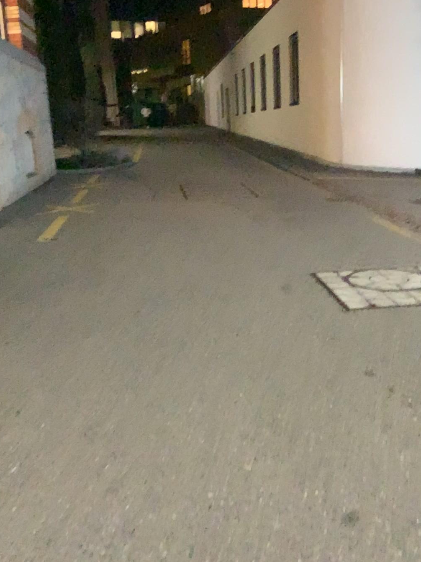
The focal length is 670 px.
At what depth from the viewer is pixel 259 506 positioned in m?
2.45

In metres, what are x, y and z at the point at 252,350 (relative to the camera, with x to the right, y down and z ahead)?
(0.26, 0.42, 4.03)

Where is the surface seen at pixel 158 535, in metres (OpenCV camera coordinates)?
(-0.18, 0.87, 2.30)

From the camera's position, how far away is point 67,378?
3690mm

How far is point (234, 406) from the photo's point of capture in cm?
327

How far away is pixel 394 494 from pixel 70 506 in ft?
3.93

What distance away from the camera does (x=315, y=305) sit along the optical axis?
4781 mm

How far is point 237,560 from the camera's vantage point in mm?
2175

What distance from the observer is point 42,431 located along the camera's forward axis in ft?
10.1

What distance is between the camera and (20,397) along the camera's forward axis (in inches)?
136

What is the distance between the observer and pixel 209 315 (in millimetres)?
4665

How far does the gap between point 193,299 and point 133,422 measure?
76.5 inches

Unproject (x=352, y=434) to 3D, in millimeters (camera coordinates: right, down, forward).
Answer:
(630, 679, 2961)

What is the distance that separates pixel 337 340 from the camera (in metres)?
4.14
